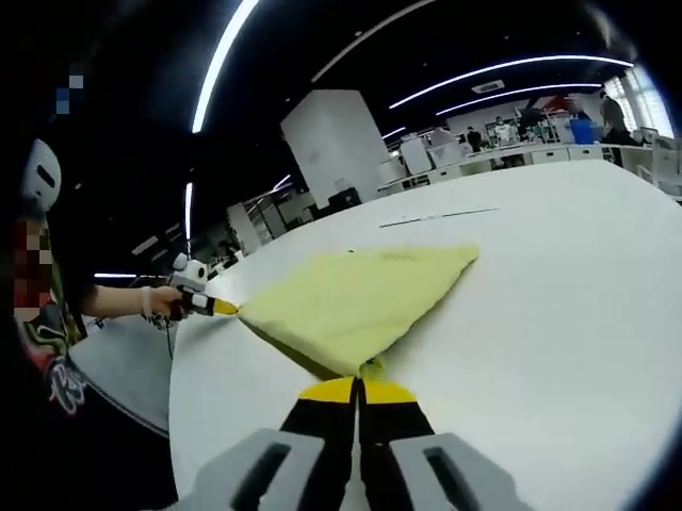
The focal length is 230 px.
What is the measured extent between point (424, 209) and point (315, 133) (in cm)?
293.2

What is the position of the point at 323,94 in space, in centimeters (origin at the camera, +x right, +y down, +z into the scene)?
(-44.2, -256.7, 244.4)

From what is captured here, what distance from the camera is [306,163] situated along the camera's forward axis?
3.114 m

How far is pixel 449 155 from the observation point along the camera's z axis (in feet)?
6.429

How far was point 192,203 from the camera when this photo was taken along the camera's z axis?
4118 mm

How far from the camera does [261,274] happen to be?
25.86 inches

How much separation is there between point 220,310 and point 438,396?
404 millimetres

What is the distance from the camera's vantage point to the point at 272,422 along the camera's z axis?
13.1 cm

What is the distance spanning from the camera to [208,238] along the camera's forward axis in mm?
5238

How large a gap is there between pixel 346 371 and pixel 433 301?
8.8 cm

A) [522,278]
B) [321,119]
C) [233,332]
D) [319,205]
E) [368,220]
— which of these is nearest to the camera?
[522,278]

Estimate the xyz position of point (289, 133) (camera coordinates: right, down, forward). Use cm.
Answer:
(-105.0, -226.1, 302.1)

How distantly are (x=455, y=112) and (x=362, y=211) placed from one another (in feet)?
19.442

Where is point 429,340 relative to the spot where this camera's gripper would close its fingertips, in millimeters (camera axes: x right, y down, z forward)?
(44, -6, 25)

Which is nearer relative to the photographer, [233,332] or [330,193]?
[233,332]

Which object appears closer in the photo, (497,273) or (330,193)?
(497,273)

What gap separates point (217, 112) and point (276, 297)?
329.9cm

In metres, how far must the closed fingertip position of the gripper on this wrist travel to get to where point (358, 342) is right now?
0.038

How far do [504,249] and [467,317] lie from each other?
0.118 metres

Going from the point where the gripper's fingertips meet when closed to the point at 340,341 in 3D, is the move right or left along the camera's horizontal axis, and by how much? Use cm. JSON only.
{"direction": "left", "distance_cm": 2.2}

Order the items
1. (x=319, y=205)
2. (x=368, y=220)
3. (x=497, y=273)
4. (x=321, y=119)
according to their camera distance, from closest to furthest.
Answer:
1. (x=497, y=273)
2. (x=368, y=220)
3. (x=321, y=119)
4. (x=319, y=205)

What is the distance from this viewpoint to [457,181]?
806 mm

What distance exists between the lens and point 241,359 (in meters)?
0.233

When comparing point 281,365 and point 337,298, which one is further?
point 337,298

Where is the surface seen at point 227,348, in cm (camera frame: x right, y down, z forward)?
(-18.3, 11.0, 27.6)

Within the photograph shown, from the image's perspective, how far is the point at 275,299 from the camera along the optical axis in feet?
1.163

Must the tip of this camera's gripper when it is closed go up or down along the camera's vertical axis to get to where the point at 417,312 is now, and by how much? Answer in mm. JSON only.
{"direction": "up", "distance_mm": 24}
